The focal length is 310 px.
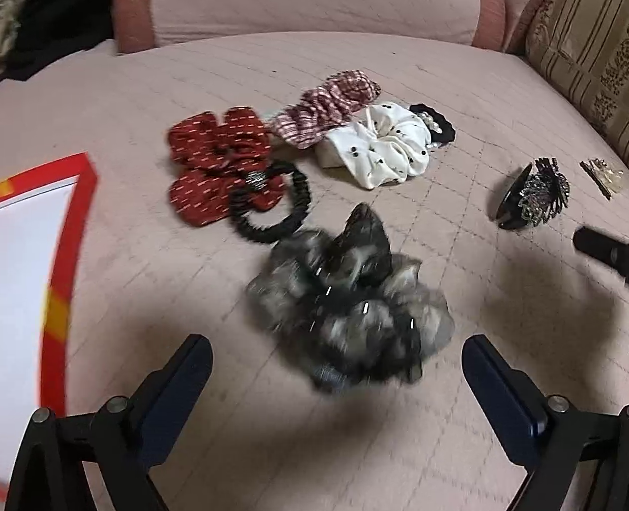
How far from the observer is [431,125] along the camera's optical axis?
0.286 m

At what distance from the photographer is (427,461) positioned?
0.135 metres

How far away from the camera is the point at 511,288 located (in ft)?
0.643

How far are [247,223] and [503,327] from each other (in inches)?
7.35

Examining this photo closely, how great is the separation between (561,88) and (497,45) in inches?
6.84

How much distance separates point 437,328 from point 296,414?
85 millimetres

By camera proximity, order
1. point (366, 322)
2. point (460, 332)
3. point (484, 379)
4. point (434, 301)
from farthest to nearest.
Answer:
point (460, 332)
point (434, 301)
point (366, 322)
point (484, 379)

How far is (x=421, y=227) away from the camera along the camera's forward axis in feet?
0.728

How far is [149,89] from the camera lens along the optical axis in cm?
30.8

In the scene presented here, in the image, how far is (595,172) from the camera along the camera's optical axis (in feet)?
0.917

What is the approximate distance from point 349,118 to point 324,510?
24.9 centimetres

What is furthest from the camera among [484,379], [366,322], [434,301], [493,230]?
[493,230]

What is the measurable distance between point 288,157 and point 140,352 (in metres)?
0.186

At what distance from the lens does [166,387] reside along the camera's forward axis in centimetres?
7.9

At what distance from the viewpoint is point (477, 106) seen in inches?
12.72

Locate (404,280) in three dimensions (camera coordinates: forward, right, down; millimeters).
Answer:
(156, 46, 13)

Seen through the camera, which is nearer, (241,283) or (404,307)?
(404,307)

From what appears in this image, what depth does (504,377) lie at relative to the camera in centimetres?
7.7

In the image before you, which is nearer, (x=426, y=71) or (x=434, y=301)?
(x=434, y=301)

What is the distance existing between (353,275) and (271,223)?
0.096 meters

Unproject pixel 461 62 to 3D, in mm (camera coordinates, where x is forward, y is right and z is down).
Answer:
(400, 236, -316)

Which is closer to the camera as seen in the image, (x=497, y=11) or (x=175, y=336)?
(x=175, y=336)

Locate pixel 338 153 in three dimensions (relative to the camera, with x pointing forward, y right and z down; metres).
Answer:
(0.218, 0.017, -0.074)
